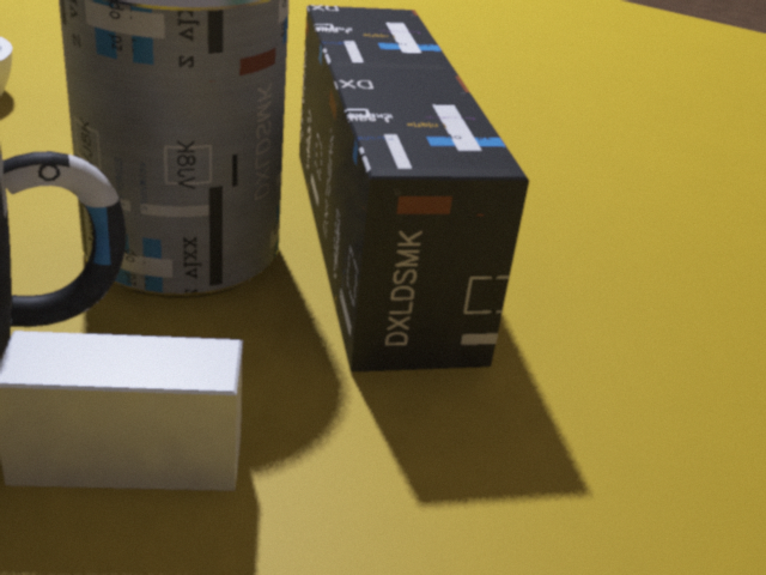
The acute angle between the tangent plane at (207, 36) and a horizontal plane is 90°.
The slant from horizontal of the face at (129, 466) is 90°.
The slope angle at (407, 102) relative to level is 0°.
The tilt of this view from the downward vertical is 57°.
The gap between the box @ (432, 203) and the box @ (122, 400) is 2 inches.
